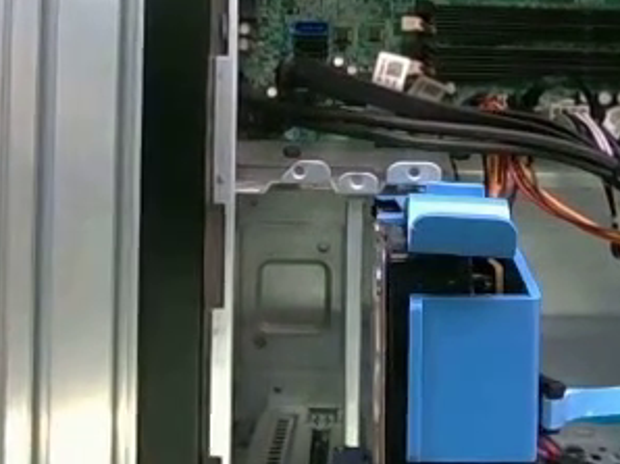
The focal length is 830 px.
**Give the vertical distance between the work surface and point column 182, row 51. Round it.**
Approx. 0.17 metres

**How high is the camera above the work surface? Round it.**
Approx. 0.42 metres

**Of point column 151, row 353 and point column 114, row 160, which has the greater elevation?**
Point column 151, row 353

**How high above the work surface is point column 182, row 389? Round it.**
Approx. 0.17 metres

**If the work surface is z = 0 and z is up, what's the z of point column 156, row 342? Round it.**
Approx. 0.17 metres

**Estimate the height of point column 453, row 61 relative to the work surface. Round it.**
Approx. 0.02 metres

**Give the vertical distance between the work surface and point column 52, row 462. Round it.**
Approx. 0.00 metres

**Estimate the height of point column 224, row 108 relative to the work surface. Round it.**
Approx. 0.17 metres

